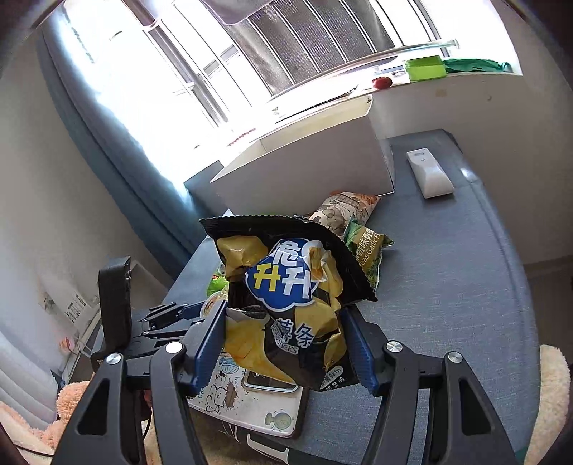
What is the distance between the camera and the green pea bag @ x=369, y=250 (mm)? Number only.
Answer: 196
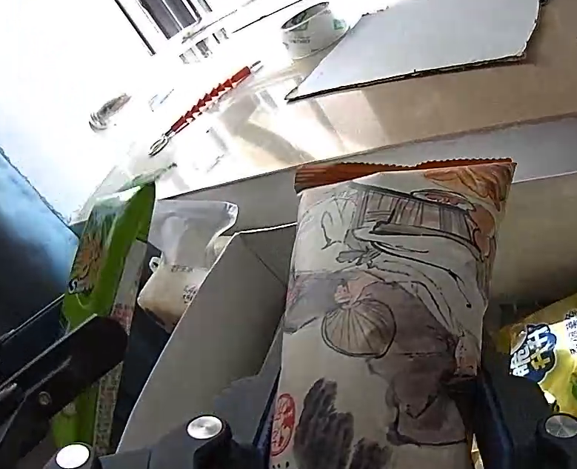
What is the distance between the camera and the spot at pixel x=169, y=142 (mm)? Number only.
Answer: 669
